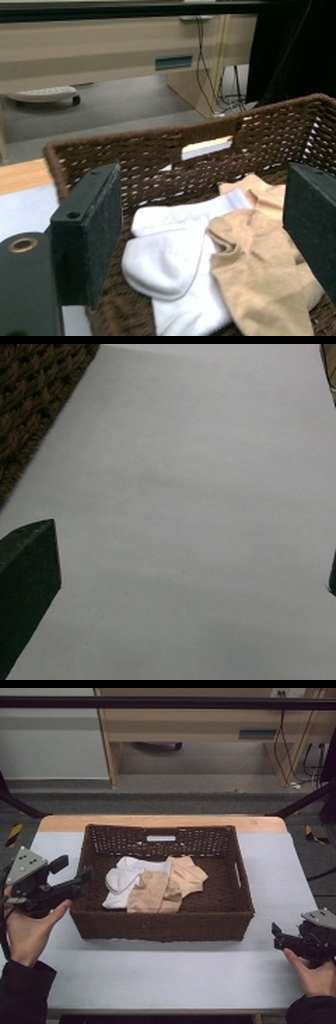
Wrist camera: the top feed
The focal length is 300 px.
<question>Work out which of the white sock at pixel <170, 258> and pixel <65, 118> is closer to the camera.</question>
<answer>The white sock at pixel <170, 258>.</answer>
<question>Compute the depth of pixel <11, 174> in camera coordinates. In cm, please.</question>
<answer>About 47 cm.</answer>
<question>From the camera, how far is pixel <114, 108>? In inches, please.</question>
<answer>About 78 in.</answer>
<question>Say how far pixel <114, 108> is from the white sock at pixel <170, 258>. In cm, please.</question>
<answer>About 178 cm.</answer>
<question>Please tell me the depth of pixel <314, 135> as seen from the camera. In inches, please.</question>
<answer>About 18 in.</answer>
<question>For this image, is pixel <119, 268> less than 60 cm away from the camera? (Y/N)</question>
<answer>Y.</answer>
